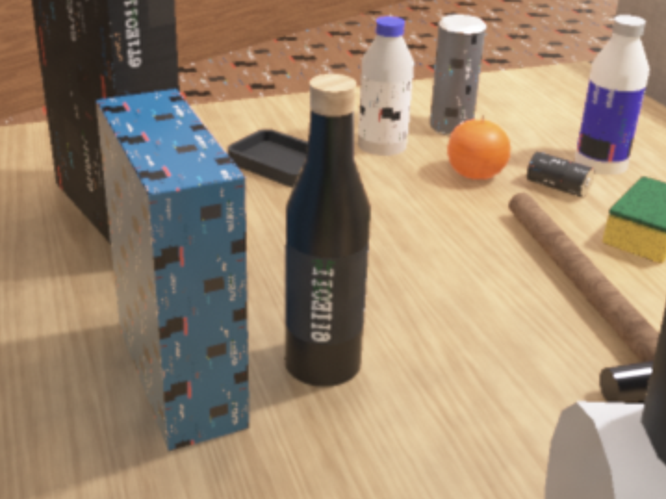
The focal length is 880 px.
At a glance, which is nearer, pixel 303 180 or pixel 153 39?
pixel 303 180

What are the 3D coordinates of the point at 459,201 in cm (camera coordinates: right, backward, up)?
(13.0, -91.3, 5.0)

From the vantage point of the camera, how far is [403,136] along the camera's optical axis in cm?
99.4

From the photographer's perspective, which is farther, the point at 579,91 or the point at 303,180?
the point at 579,91

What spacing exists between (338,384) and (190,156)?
225 mm

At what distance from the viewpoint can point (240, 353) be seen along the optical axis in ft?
1.92

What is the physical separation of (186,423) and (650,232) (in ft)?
1.53

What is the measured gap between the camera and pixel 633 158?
3.316ft

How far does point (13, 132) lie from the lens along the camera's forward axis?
1.02m

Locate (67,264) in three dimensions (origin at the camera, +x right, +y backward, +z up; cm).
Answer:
(-24.0, -78.8, -1.4)

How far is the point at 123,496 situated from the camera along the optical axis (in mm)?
569

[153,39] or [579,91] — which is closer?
[153,39]

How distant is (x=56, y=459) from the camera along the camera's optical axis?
1.946 ft

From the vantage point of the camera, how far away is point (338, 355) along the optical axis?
65.1 cm

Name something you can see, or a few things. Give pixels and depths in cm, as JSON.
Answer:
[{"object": "tray", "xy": [269, 154], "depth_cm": 98.2}, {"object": "battery", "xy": [561, 175], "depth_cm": 91.8}, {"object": "sponge", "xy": [648, 219], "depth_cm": 81.6}, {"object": "bottle", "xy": [613, 101], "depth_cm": 92.9}]

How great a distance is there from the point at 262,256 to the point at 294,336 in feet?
0.57

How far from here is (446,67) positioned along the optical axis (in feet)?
3.28

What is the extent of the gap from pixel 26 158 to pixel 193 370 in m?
0.49
